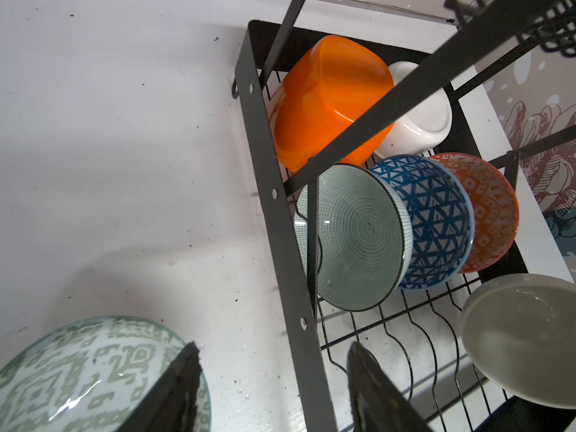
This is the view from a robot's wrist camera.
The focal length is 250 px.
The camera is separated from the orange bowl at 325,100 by nineteen centimetres.
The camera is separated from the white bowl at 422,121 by twenty-eight centimetres.
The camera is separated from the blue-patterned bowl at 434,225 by twenty-five centimetres.
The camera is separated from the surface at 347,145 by thirteen centimetres.
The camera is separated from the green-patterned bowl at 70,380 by sixteen centimetres.
